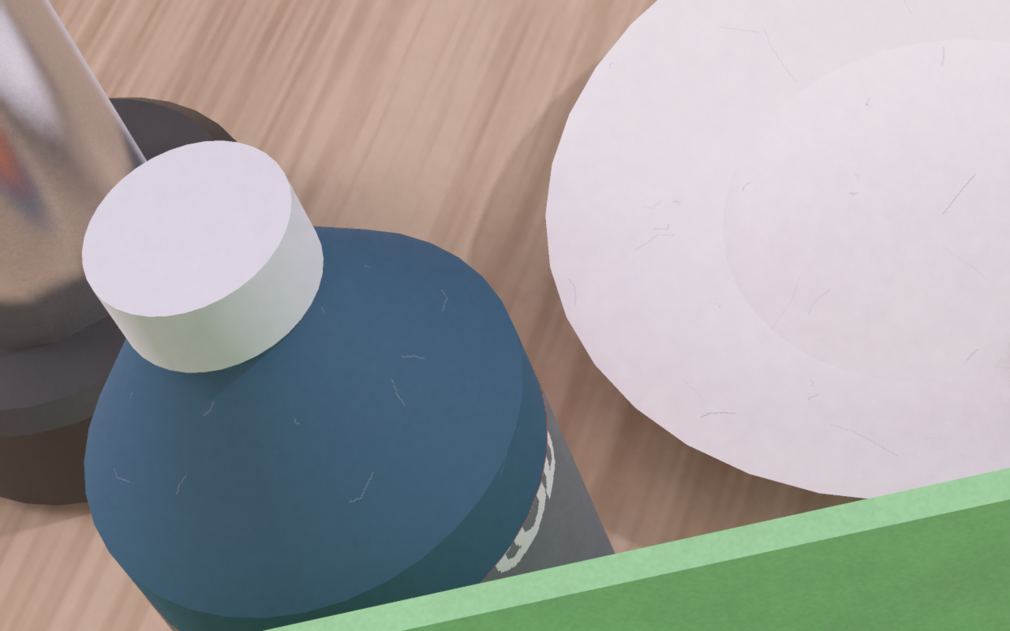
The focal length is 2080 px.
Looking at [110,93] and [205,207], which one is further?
[110,93]

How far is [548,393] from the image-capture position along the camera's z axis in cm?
43.4

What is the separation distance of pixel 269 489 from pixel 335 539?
1.2 cm

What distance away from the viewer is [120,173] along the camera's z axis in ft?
1.388

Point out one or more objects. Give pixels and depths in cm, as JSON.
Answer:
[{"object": "bottle", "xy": [308, 408], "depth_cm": 28.5}]

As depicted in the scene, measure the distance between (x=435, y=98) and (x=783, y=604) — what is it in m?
0.246

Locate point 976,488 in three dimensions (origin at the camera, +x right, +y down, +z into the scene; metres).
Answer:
(0.059, 0.022, 0.258)

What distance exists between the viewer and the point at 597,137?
45.1 centimetres

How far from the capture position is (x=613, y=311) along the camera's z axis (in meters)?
0.422

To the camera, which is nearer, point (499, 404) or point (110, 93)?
point (499, 404)

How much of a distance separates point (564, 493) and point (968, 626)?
0.071m

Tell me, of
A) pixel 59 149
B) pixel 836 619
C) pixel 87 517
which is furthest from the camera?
pixel 87 517

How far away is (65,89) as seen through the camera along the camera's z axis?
1.322 ft

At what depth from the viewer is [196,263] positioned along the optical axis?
0.900ft

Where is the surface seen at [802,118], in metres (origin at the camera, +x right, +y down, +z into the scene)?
(0.065, -0.043, 0.455)

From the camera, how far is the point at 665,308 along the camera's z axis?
424 millimetres

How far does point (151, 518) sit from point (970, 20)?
24.0 centimetres

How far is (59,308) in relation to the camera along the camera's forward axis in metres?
0.425
